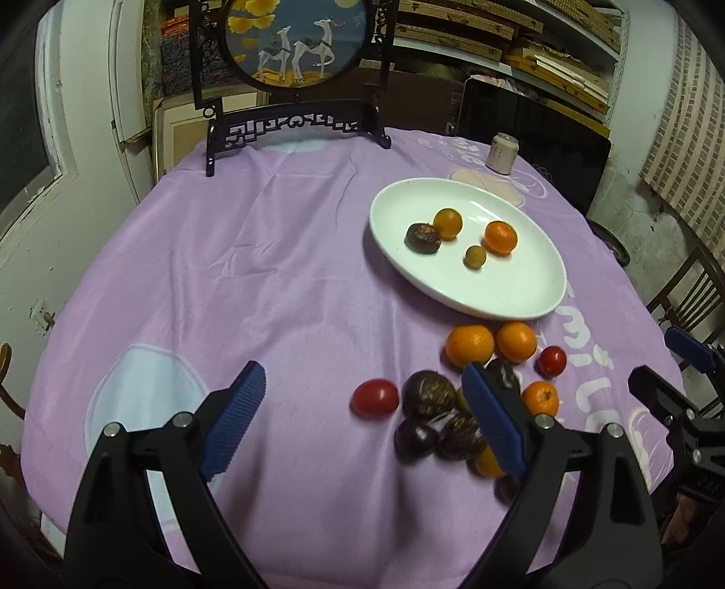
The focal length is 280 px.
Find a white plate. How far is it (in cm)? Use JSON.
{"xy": [522, 285], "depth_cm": 29.2}
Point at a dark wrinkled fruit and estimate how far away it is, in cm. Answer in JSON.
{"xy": [429, 393], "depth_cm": 18.2}
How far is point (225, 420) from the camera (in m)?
0.075
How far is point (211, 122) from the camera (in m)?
0.400
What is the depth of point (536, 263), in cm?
31.6
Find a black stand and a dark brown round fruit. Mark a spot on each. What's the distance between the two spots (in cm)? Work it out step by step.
Black stand: pixel (232, 129), depth ≈ 44.5 cm
Dark brown round fruit: pixel (421, 238), depth ≈ 29.5 cm
Offset in the image plane ≈ 41.4 cm
Depth offset = 44.5 - 29.5 = 15.0 cm
Distance = √(offset in the image plane² + depth offset²) = √(41.4² + 15.0²) = 44.0 cm
